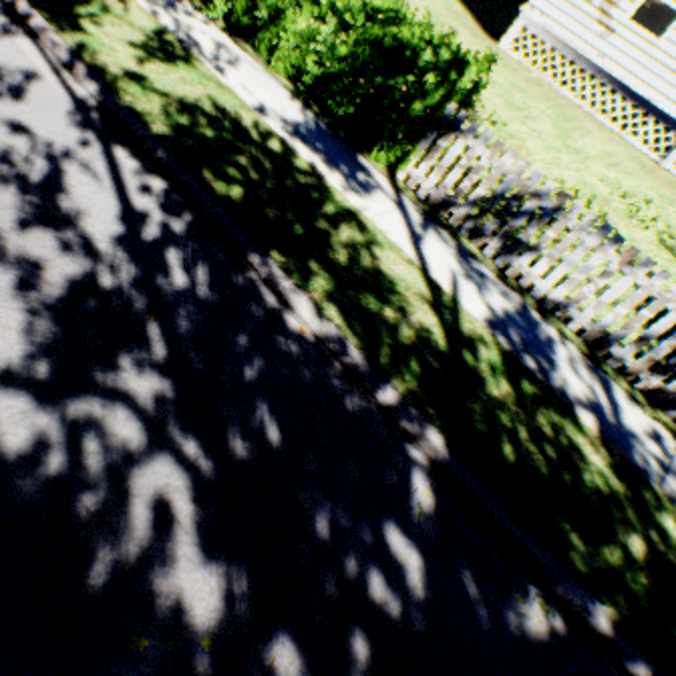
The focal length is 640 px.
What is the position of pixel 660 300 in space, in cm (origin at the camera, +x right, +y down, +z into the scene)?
(348, -48, 792)

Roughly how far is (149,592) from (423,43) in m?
7.04

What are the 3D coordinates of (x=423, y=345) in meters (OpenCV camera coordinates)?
(0.79, 0.04, 6.68)

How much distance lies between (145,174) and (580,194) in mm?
8918

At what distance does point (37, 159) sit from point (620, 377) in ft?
22.8

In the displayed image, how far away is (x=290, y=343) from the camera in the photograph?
5842 mm

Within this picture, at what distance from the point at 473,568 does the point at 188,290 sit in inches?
124

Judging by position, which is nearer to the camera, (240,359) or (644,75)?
(240,359)

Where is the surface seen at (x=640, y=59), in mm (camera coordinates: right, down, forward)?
(6952, -6639, 16059)

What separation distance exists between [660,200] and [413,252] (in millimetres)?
9272

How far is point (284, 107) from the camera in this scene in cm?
866

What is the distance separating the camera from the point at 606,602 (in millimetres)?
5714

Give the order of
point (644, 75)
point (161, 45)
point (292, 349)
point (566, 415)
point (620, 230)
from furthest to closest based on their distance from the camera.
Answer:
1. point (644, 75)
2. point (620, 230)
3. point (161, 45)
4. point (566, 415)
5. point (292, 349)

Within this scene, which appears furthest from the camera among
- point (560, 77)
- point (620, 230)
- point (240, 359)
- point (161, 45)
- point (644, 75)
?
point (560, 77)

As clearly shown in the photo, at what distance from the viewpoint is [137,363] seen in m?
4.76

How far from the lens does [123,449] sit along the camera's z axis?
167 inches

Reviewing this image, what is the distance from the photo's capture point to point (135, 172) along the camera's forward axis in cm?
623

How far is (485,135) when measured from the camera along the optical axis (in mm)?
8234

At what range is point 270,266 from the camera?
620 centimetres

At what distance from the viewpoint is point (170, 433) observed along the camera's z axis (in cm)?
454

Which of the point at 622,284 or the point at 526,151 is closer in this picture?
the point at 622,284

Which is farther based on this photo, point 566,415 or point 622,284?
point 622,284

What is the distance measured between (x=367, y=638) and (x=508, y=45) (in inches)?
675
